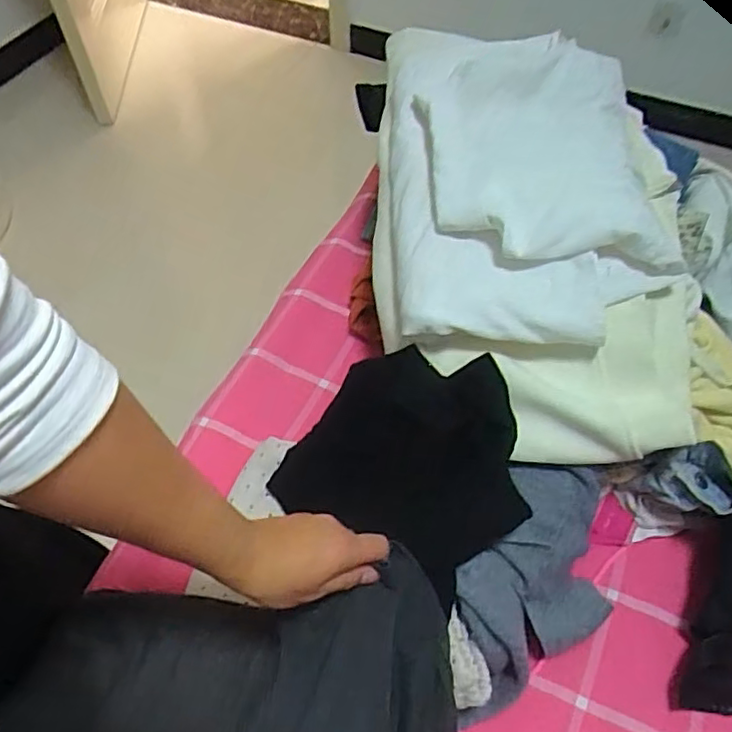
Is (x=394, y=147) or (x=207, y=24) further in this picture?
(x=207, y=24)

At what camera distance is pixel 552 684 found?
58.0 cm

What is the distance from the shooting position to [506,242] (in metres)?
0.604

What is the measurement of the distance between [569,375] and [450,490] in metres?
0.154

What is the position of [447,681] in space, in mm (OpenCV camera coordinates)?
(64, 247, 502)

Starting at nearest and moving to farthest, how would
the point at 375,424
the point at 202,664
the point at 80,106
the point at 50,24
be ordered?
the point at 202,664 < the point at 375,424 < the point at 50,24 < the point at 80,106

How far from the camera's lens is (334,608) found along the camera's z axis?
524mm

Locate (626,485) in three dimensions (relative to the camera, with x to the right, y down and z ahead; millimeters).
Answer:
(262, 120, 646)

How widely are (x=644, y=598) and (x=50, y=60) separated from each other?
1.858m

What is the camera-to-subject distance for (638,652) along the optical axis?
1.949 feet

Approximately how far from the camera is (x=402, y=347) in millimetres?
639

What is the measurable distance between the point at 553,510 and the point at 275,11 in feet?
6.837

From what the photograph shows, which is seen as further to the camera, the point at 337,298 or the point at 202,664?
the point at 337,298

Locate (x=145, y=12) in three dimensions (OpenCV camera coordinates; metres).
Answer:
(-0.731, -1.171, 2.125)

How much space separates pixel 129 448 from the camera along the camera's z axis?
358 mm

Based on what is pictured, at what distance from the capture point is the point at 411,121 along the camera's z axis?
26.85 inches

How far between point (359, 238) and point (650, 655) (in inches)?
23.16

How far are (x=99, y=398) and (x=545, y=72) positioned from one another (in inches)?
24.02

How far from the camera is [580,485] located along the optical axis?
23.76 inches

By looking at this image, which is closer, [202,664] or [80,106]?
[202,664]

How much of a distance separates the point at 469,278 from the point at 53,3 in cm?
152.8

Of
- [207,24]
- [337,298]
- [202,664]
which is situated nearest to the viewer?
[202,664]

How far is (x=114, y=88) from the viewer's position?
1714 millimetres
